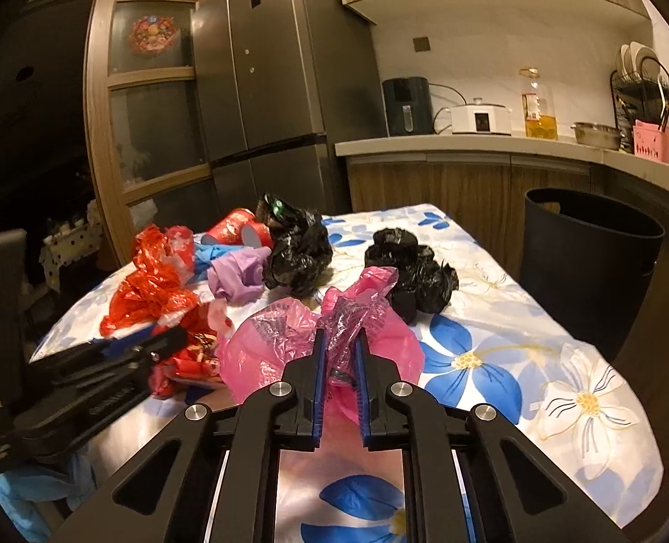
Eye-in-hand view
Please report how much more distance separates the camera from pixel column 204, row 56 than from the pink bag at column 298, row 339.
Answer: Approx. 79 cm
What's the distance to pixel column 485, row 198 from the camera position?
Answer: Approx. 78 cm
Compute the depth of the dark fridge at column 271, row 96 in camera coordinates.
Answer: Approx. 87 cm
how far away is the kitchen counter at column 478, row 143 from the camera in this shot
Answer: Approx. 70 cm
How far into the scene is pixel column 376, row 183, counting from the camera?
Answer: Approx. 97 cm
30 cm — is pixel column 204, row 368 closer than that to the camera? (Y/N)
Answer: Y
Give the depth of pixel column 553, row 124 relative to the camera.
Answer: Approx. 73 cm
